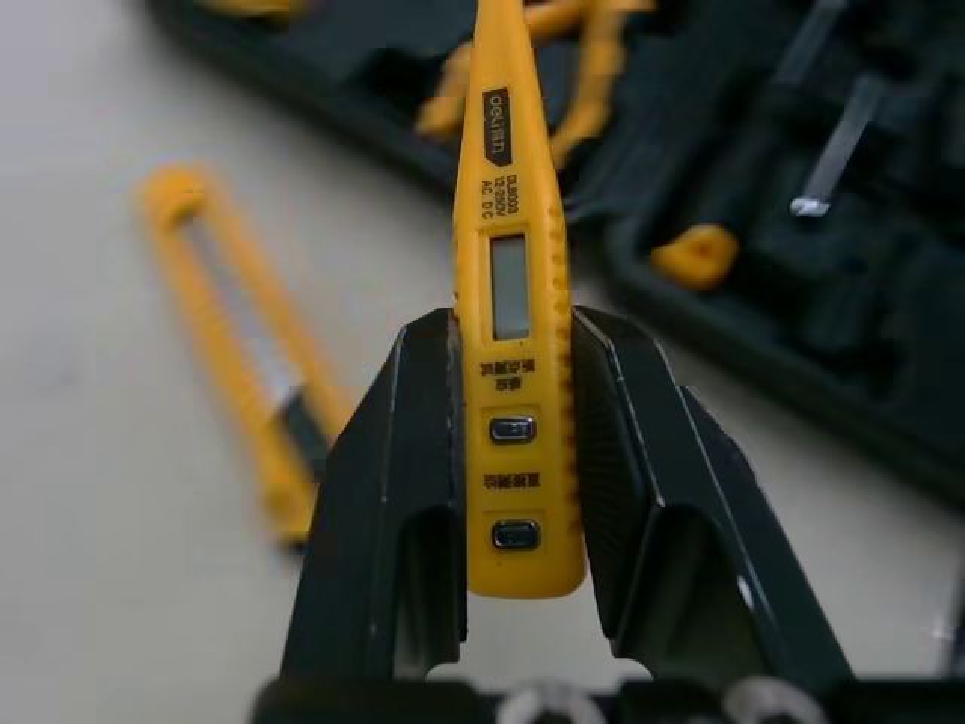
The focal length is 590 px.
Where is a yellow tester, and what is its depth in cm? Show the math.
Location: (514, 453)
Edge pixels: (455, 302), (568, 297)
Size in pixels = √((568 - 455)² + (302 - 297)²) = 113 px
True size ≈ 1.7 cm
Distance = focal length × true size / size in pixels = 590 × 1.7 / 113 = 8.9 cm
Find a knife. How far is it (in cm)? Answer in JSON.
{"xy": [226, 340], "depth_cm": 18.5}
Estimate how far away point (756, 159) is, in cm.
19.3
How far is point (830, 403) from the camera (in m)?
0.168
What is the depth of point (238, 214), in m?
0.201
